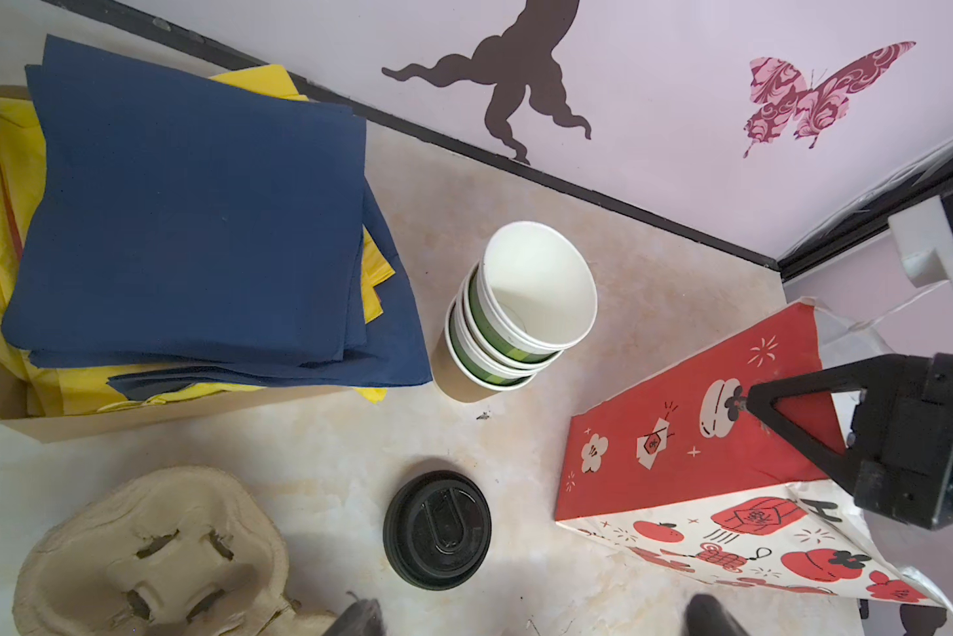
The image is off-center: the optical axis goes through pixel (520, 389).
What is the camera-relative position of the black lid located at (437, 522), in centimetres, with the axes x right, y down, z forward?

[-7.5, 11.2, 35.6]

